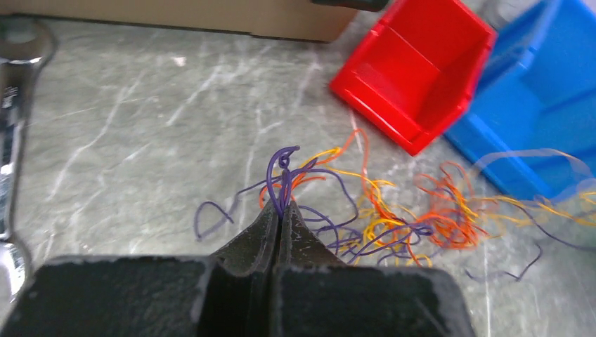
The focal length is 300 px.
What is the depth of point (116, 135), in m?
0.252
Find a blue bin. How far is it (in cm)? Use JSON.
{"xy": [533, 108], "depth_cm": 46.3}
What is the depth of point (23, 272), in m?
0.204
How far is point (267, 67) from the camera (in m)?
0.324
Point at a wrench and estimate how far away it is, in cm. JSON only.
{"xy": [25, 56], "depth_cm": 24.2}
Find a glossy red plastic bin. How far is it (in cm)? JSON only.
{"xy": [406, 78], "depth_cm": 38.9}
